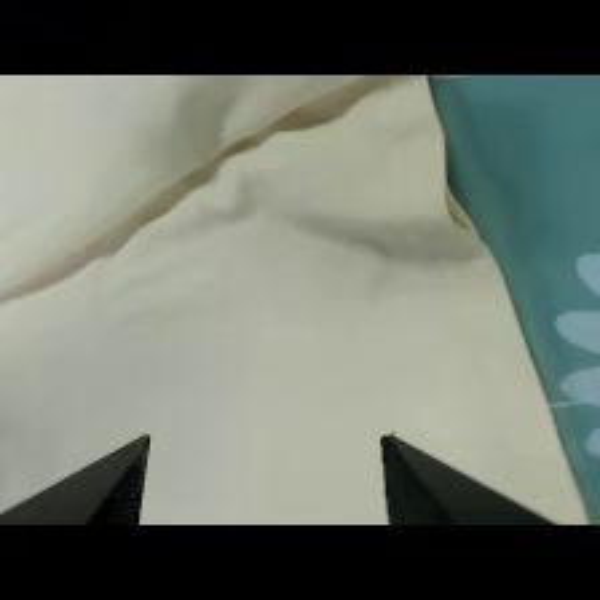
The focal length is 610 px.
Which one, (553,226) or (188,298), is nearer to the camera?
(553,226)

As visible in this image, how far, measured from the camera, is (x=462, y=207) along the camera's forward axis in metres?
0.213

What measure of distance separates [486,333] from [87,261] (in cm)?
22.5

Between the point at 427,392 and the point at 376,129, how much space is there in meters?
0.102

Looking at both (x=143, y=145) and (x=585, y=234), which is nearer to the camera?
(x=585, y=234)

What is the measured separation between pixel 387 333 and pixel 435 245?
0.042m

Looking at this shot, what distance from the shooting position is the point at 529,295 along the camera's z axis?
20.9 centimetres

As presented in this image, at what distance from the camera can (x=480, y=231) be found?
0.697ft

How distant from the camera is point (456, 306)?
0.738 feet

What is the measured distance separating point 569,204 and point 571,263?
19mm

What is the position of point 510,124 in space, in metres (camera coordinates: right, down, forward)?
(0.080, -0.067, 0.196)

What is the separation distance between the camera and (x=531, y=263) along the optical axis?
20.5 cm

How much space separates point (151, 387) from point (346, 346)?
0.133 metres

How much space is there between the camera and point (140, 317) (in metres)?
0.335

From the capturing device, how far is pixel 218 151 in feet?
0.879

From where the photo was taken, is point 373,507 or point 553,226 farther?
point 373,507

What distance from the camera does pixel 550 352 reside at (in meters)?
0.211

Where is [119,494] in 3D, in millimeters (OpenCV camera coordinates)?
(-37, 43, 163)

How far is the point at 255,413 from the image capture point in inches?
12.02

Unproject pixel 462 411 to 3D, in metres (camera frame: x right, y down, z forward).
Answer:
(0.078, 0.030, 0.237)

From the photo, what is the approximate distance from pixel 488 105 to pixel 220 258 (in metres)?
0.133
